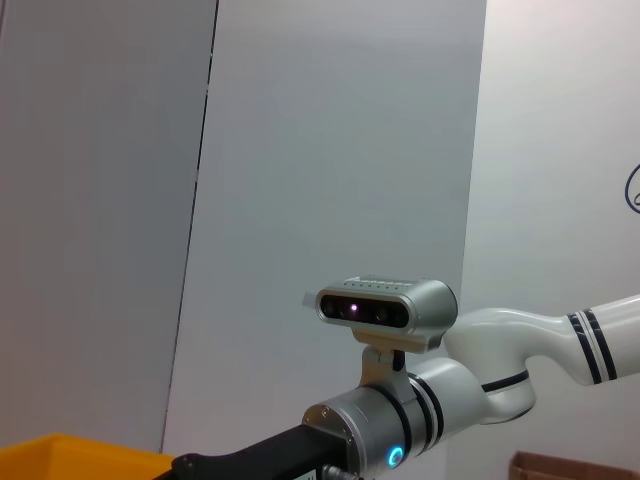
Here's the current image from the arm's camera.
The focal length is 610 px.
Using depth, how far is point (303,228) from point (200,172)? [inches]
7.2in.
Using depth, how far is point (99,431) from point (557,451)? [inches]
86.6in.
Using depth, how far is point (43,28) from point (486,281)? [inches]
77.7in.
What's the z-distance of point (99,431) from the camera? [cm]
72.9cm.
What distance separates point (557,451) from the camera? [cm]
245.2cm.
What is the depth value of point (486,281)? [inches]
90.6in.
